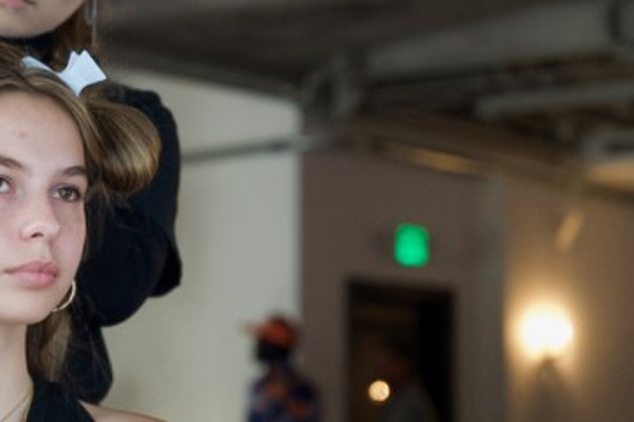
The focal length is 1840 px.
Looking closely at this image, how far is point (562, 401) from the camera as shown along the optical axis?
35.8ft

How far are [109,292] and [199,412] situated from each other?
751 centimetres

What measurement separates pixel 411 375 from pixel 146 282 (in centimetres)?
708

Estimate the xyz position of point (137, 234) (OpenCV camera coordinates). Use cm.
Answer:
(-18, 2, 182)

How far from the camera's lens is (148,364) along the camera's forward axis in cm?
946

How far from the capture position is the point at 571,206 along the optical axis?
11.2m

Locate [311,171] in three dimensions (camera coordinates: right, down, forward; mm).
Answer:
(-26, -197, 9204)

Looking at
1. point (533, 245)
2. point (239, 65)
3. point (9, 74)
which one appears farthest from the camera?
point (533, 245)

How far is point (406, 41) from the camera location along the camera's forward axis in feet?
29.0

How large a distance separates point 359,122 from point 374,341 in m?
1.21

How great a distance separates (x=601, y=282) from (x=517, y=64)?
280 cm

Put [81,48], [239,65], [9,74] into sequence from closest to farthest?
[9,74], [81,48], [239,65]

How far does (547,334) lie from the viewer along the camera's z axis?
1073 cm

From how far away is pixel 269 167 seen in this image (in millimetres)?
9245

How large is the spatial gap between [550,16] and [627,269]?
3733 millimetres

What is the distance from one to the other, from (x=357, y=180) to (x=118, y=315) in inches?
302

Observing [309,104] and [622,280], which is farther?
[622,280]

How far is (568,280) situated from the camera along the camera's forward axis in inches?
436

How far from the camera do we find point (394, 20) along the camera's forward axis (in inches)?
333

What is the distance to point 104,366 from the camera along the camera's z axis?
1871 mm

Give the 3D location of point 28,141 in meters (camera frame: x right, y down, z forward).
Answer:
(-0.23, -0.06, 1.50)

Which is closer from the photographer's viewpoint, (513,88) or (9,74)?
(9,74)

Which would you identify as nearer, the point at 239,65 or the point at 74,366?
the point at 74,366
